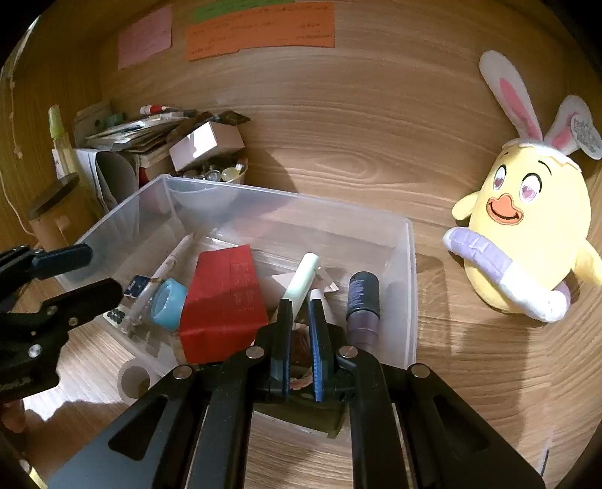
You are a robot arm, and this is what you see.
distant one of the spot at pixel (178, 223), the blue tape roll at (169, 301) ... spot at pixel (178, 223)
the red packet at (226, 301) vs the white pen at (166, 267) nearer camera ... red packet
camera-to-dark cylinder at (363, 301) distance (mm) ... 162
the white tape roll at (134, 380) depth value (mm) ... 131
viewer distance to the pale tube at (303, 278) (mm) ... 184
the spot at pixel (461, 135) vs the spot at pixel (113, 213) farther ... spot at pixel (461, 135)
